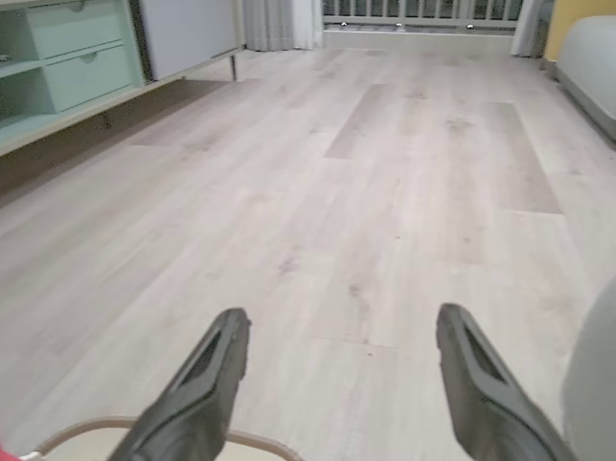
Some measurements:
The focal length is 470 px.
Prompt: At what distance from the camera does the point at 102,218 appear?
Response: 133.8 centimeters

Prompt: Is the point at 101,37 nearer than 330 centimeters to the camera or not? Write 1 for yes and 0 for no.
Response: 1

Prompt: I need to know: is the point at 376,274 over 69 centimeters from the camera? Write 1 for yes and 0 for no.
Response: 1

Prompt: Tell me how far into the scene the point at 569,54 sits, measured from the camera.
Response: 238.6 centimeters

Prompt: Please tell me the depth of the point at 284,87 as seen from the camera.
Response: 276.9 centimeters

